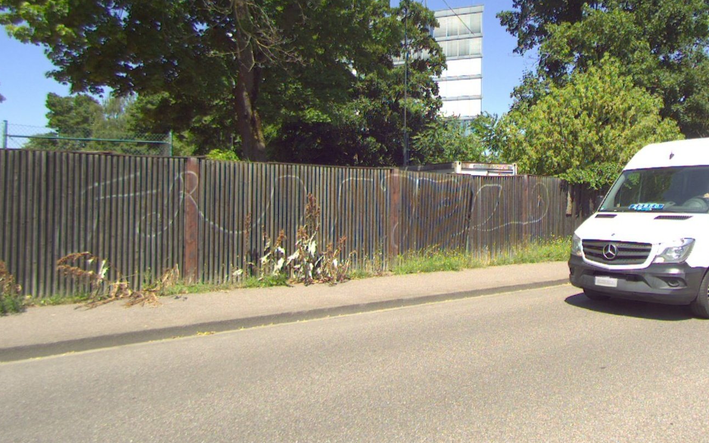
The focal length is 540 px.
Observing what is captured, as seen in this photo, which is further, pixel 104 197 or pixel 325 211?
pixel 325 211

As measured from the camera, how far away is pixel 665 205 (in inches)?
309

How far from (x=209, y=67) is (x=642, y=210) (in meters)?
13.1

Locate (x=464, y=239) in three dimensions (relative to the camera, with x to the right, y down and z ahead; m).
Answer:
(2.54, 0.41, 12.25)

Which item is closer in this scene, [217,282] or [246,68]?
[217,282]

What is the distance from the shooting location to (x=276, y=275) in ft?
31.3

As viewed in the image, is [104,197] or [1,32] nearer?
[104,197]

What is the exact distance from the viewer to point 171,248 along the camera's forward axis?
29.6 ft

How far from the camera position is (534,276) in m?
9.94

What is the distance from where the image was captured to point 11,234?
798cm

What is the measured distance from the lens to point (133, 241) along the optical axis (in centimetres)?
877

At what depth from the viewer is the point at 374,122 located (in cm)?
3111

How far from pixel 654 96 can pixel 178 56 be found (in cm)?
1613

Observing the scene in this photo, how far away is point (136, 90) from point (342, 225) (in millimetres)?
9271

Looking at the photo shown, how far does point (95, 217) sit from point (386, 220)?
17.0ft

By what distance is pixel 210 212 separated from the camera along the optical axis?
30.7ft

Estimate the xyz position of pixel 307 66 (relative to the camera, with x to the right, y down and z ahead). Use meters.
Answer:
(-1.51, -4.86, 17.73)

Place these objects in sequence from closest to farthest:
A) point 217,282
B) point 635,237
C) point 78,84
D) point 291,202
point 635,237
point 217,282
point 291,202
point 78,84

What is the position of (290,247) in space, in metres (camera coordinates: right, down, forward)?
(-1.14, 0.44, 10.09)

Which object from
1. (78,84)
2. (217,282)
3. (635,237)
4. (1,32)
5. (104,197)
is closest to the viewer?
(635,237)

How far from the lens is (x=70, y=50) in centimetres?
1609

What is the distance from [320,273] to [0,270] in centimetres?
475

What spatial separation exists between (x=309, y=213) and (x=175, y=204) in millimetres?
2220
